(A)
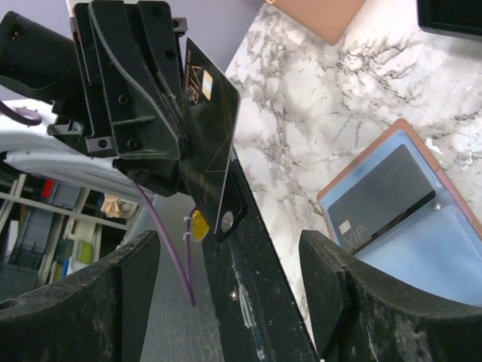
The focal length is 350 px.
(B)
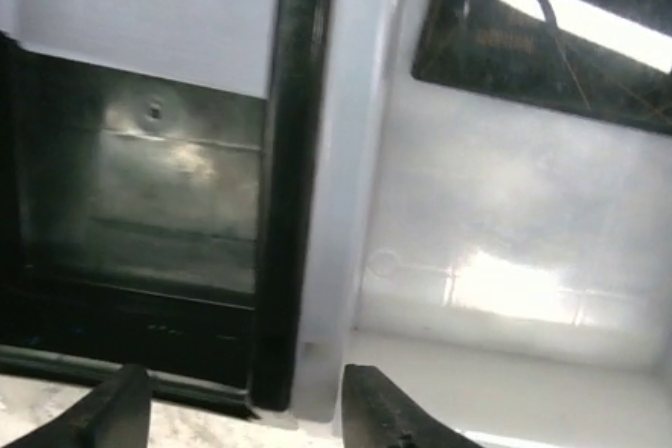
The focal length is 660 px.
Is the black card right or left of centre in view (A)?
right
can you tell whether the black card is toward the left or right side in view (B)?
right
